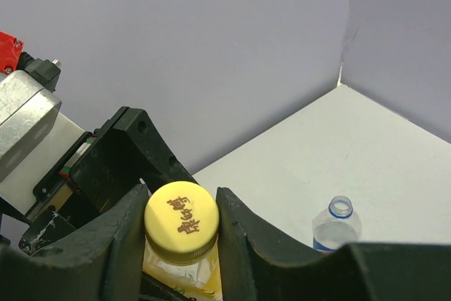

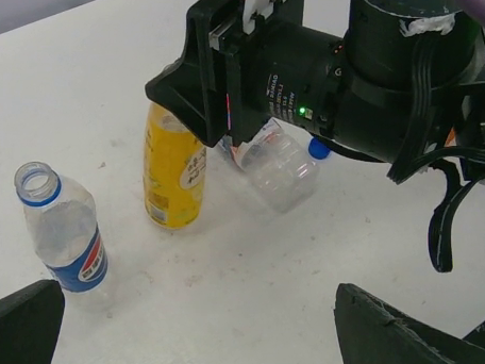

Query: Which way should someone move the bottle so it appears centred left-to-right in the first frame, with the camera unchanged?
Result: left
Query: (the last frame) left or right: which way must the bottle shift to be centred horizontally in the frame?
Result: right
